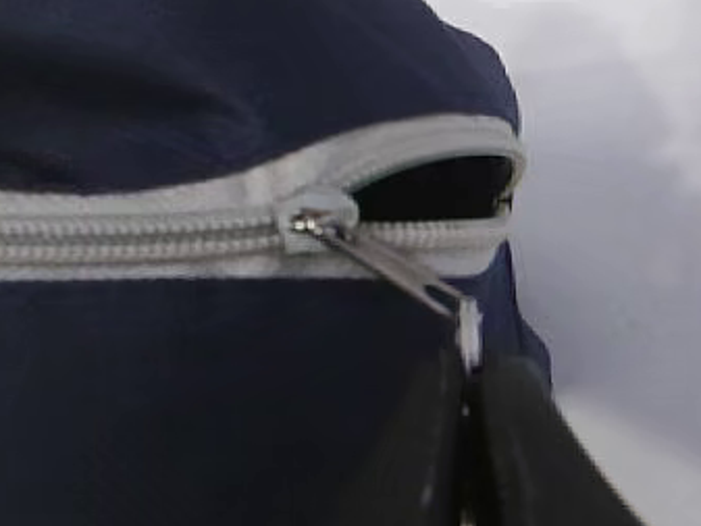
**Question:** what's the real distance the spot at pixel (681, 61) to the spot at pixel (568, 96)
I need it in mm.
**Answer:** 43 millimeters

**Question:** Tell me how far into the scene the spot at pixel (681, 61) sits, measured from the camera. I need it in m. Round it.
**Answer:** 0.36 meters

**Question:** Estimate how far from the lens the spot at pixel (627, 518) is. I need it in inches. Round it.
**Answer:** 3 inches

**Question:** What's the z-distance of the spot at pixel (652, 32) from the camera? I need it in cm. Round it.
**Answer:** 37 centimeters

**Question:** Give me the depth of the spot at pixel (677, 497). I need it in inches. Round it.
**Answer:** 11 inches

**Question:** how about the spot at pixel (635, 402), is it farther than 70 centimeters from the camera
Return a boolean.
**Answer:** false

